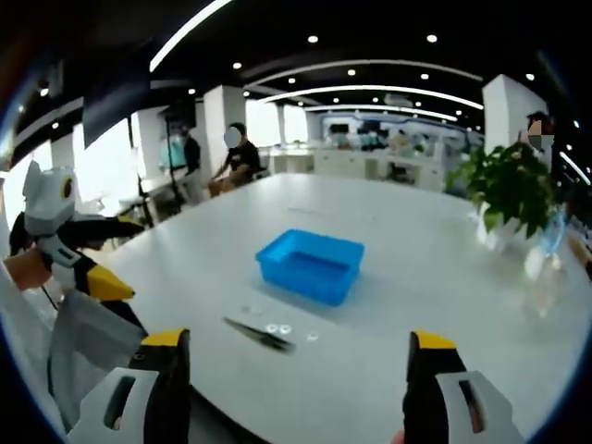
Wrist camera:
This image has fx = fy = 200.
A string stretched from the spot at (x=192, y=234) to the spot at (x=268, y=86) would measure 189 inches.
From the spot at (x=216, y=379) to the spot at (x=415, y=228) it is 24 inches.
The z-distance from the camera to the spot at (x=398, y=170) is 152 inches.
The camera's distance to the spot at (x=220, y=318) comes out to 11 inches.
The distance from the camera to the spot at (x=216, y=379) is 7 inches.
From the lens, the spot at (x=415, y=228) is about 20 inches away.
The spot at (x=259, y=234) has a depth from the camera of 21 inches.
